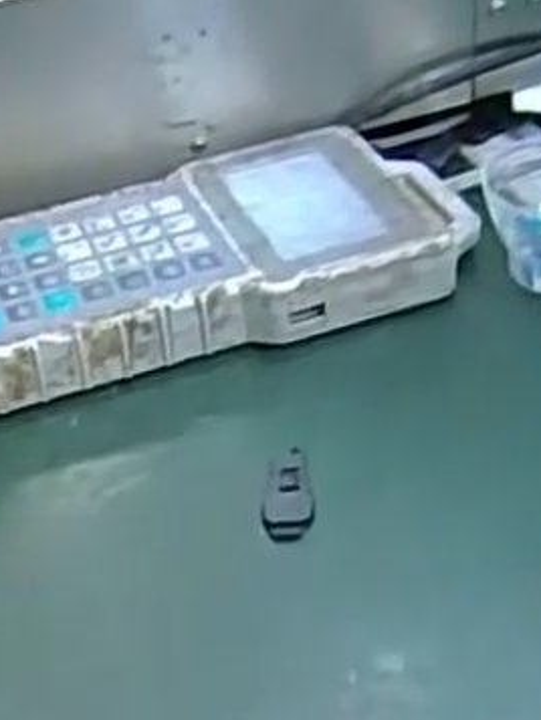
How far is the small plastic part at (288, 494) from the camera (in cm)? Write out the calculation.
Edges: (291, 447), (291, 541)
True size ≈ 3.1 cm
Size in pixels = 541 - 447 = 94 px
Focal length ≈ 1360 px
Distance from the camera = focal length × true size / size in pixels = 1360 × 3.1 / 94 = 44.9 cm
